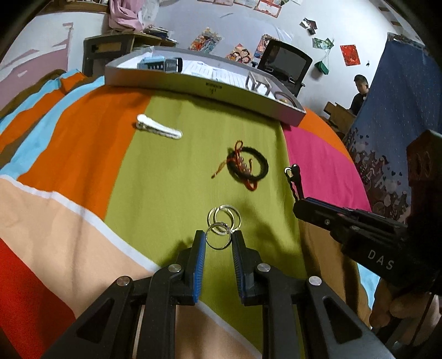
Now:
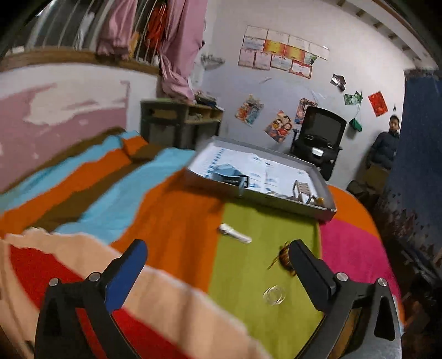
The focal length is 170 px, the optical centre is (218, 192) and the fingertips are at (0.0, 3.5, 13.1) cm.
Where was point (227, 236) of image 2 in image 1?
[146, 132]
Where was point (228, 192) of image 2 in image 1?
[156, 83]
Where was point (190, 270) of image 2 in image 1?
[88, 179]
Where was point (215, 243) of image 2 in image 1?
[128, 141]
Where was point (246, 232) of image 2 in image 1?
[175, 125]
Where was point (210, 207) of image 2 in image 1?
[130, 101]
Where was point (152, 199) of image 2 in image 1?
[70, 112]
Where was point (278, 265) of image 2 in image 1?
[228, 173]
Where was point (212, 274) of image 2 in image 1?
[117, 178]
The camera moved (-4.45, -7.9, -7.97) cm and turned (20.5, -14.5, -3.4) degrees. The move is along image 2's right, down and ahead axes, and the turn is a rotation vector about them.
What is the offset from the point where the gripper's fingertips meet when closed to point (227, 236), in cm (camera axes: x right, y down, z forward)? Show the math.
In image 1: (146, 132)
Lens distortion: too large to triangulate
Estimated depth ~ 27.6 cm
Right of the camera ~ 1.4 cm
Down from the camera ~ 7.4 cm
Offset = (right, down, depth) - fingertips = (1.4, 7.4, 27.6) - (0.0, 3.5, 13.1) = (1.4, 3.9, 14.5) cm
Between the fingers? no
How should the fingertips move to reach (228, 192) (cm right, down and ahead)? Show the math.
In image 1: (156, 83)
Lens distortion: too large to triangulate
Estimated depth ~ 33.5 cm
Right of the camera = (x - centre x) * depth / focal length = (228 - 218) * 33.5 / 170 = 2.0 cm
Down from the camera = (y - centre y) * depth / focal length = (192 - 192) * 33.5 / 170 = 0.0 cm
Offset = (right, down, depth) - fingertips = (2.0, 0.0, 33.5) - (0.0, 3.5, 13.1) = (2.0, -3.5, 20.4) cm
Between the fingers? no
